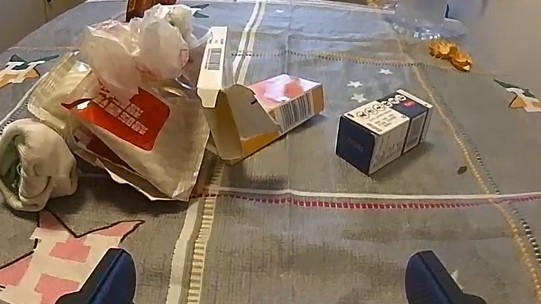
Any idea how wide the blue-and-white box near (379, 132) is?
[1] 7 cm
[2] 5 cm
=> 2
What depth does the camera see the blue-and-white box near (379, 132) at?
[1] 3 cm
[2] 26 cm
[3] 13 cm
[4] 6 cm
=> 2
